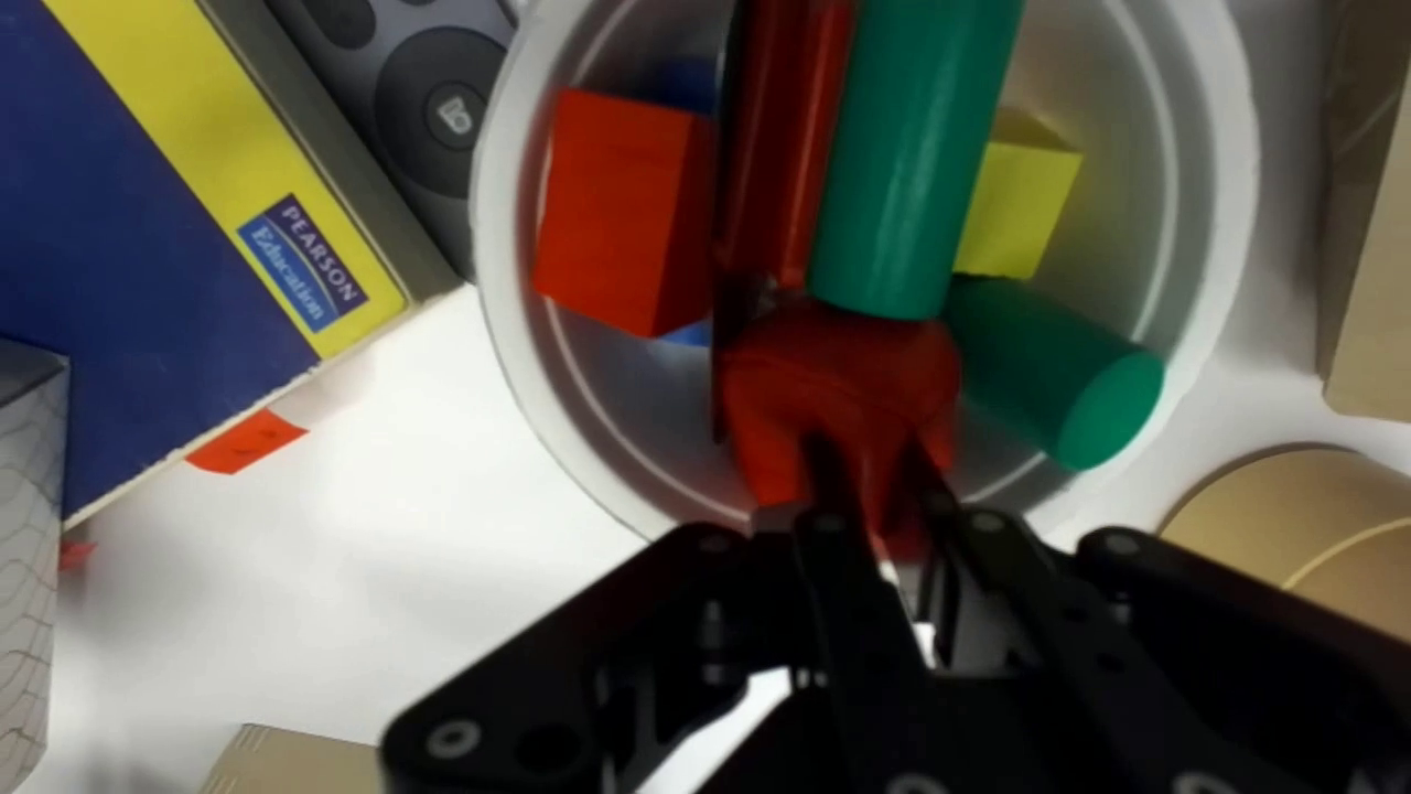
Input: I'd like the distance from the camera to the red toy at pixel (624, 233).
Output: 15.0 cm.
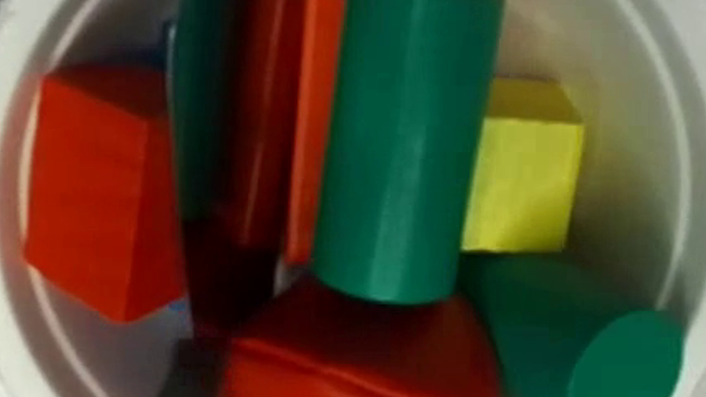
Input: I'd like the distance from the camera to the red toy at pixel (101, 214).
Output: 22.5 cm.
